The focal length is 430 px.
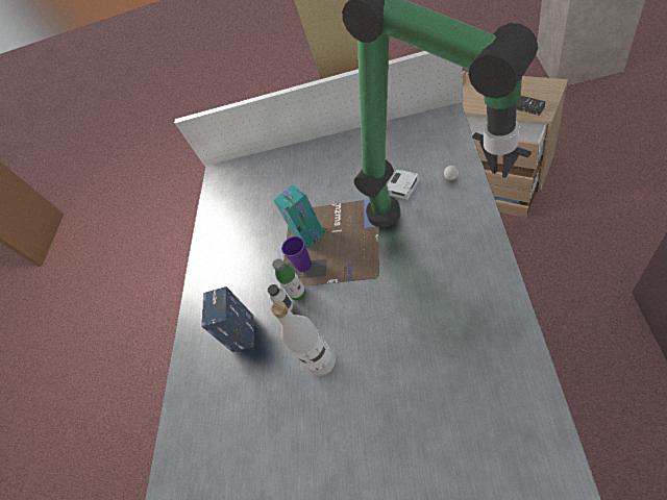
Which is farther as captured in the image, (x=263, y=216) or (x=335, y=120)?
(x=335, y=120)

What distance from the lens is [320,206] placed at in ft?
4.624

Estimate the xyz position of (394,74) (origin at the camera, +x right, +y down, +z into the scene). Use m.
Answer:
(0.200, -0.576, 1.427)

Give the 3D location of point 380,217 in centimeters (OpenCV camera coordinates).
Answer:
(13.9, -9.6, 127.4)

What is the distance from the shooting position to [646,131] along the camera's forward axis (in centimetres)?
218.1

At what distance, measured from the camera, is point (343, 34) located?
2203 mm

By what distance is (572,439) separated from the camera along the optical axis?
2.860 feet

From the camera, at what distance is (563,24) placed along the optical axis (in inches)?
88.23

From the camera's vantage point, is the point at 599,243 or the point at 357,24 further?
the point at 599,243

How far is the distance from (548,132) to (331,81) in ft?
3.269

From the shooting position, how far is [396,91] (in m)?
1.478

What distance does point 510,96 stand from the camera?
71.4cm

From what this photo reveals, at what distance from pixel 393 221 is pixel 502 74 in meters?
0.646

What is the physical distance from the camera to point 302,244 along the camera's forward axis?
124.2cm

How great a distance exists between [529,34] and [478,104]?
1373 millimetres

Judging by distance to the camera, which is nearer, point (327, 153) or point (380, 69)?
point (380, 69)

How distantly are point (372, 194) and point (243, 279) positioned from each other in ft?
1.558
